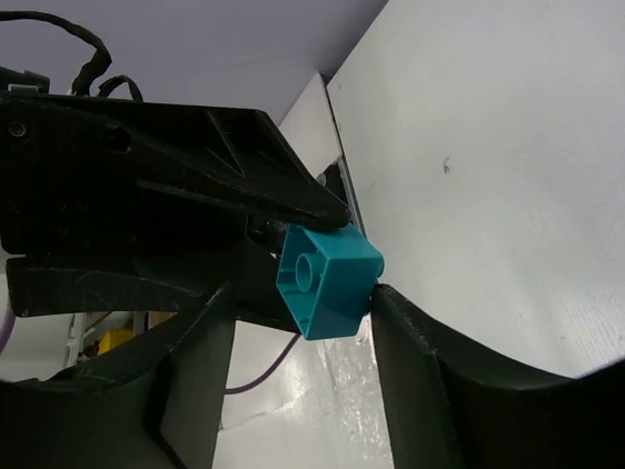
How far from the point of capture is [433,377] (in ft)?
0.25

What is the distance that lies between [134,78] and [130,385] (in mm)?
718

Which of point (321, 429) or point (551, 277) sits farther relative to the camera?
point (321, 429)

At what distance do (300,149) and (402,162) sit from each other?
0.25 m

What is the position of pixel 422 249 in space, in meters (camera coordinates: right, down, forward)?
(0.115, 0.016, 0.463)

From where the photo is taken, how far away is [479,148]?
16.54 inches

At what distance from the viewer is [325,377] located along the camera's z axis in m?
0.57

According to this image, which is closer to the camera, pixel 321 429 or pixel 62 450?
pixel 62 450

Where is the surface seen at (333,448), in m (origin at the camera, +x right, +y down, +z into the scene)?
(0.025, 0.258, 0.530)

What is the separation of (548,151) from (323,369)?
0.37m

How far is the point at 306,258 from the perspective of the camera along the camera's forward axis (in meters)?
0.14

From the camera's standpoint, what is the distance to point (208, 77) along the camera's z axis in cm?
70.0

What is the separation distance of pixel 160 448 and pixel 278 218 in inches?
3.18

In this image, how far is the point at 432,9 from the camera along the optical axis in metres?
0.51

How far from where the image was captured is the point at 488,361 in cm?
7.9

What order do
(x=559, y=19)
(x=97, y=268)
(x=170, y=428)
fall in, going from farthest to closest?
(x=559, y=19) → (x=97, y=268) → (x=170, y=428)

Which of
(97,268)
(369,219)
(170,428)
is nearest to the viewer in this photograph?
(170,428)

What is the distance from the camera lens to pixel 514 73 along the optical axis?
0.40m

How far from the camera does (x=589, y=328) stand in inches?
12.31

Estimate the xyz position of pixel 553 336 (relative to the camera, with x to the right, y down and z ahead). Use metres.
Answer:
(0.182, 0.077, 0.334)

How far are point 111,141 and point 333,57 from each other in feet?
2.02

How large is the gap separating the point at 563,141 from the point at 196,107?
305 millimetres

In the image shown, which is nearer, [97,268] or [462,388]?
[462,388]
